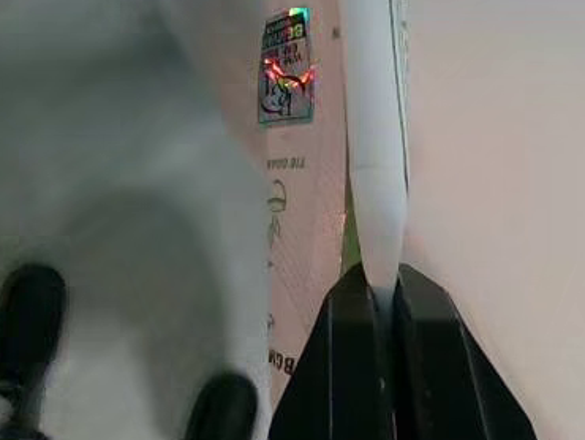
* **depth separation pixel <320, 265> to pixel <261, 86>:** 2.6 centimeters
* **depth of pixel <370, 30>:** 10.2 centimeters
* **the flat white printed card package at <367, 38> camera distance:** 10.1 centimeters
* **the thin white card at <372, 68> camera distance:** 10.0 centimeters
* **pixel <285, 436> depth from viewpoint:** 7.0 centimeters
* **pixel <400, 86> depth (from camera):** 10.1 centimeters
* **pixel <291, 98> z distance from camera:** 13.3 centimeters
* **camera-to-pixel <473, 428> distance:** 6.9 centimeters
